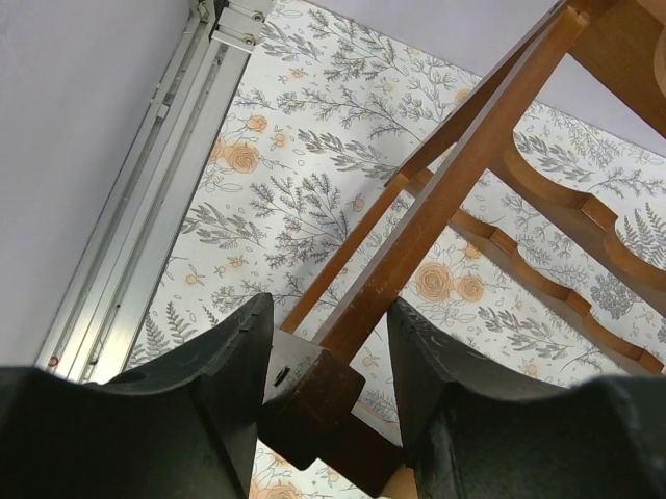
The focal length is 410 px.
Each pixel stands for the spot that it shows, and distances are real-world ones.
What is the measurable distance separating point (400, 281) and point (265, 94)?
1.045ft

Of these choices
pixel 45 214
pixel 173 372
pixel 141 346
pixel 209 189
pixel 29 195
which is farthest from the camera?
pixel 209 189

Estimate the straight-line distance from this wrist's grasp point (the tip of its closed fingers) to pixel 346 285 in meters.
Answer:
0.238

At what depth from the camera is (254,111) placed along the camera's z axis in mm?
397

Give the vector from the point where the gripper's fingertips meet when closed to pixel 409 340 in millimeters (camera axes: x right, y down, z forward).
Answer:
(21, 3, -44)

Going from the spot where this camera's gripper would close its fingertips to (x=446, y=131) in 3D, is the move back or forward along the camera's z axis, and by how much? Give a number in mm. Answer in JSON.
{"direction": "forward", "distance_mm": 119}

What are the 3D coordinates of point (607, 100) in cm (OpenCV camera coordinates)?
(29.4, -16.5, 43.3)

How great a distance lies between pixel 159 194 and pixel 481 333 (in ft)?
1.124

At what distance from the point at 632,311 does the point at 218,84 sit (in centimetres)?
51.1

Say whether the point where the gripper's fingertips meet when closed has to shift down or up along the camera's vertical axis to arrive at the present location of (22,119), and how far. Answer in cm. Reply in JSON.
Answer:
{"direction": "up", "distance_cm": 10.3}

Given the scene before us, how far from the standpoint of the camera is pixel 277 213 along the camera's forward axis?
385mm

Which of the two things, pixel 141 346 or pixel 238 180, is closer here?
pixel 141 346

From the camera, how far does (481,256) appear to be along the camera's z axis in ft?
1.379

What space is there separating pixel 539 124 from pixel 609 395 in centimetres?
50.3

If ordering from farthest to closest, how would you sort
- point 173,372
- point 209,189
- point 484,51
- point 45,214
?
1. point 484,51
2. point 209,189
3. point 45,214
4. point 173,372

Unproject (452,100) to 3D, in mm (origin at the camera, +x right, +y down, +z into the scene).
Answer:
(129, -168, 443)

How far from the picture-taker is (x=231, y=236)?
14.71 inches

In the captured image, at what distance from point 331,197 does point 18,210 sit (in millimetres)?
248

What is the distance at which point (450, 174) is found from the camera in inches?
6.28

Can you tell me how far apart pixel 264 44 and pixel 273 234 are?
19.8 cm

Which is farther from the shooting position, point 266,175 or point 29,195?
point 266,175

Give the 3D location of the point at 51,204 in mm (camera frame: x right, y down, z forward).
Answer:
(-219, -38, 311)

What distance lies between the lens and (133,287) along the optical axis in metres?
0.367

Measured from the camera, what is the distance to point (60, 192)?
0.318 metres

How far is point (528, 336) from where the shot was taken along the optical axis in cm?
41.7

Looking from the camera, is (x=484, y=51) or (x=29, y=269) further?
(x=484, y=51)

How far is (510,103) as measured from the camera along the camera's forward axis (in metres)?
0.167
